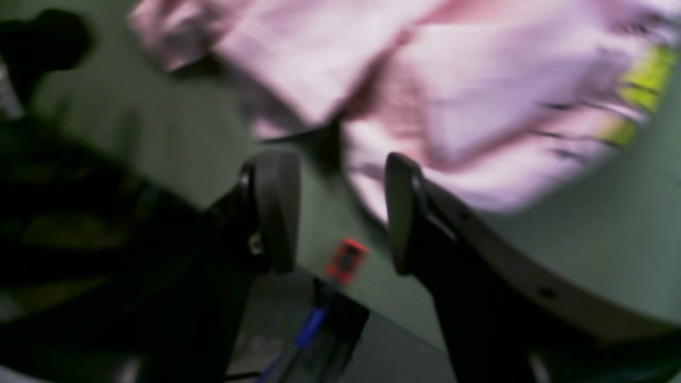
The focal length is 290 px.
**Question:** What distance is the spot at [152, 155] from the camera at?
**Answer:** approx. 26.8 centimetres

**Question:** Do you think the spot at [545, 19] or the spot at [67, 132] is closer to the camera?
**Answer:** the spot at [545, 19]

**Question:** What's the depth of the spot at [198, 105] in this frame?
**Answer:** approx. 26.3 centimetres

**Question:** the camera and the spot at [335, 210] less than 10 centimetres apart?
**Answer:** no

